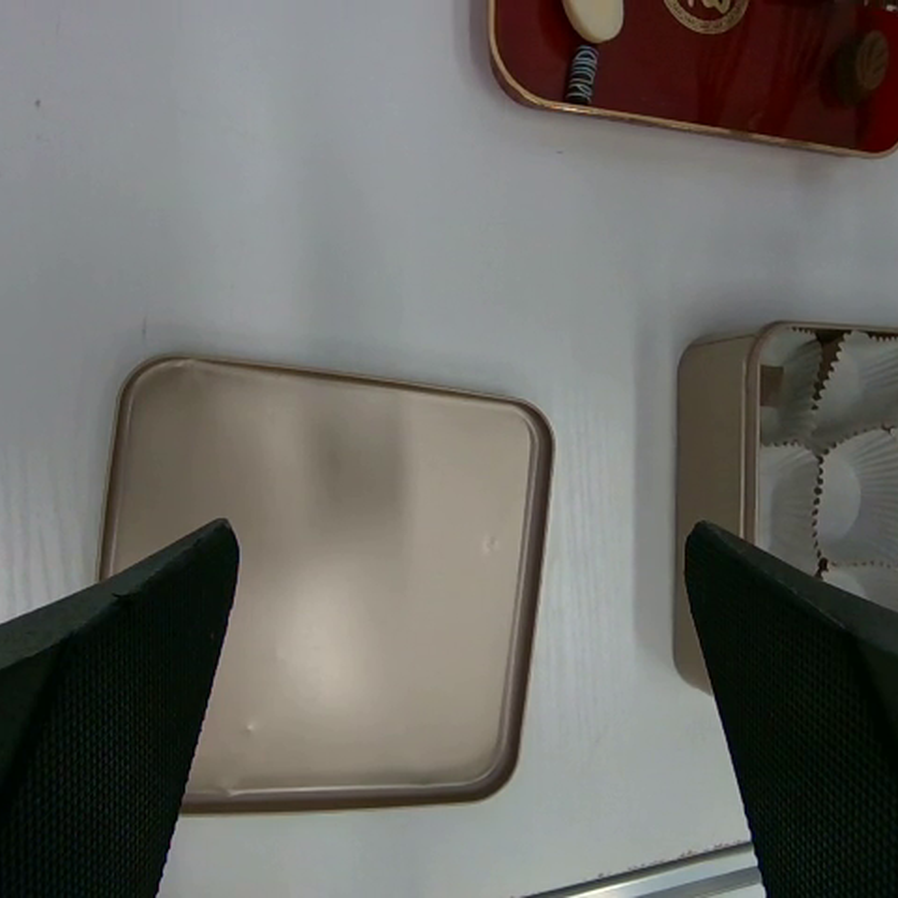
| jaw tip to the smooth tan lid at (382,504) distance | 180 mm |
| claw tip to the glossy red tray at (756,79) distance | 345 mm |
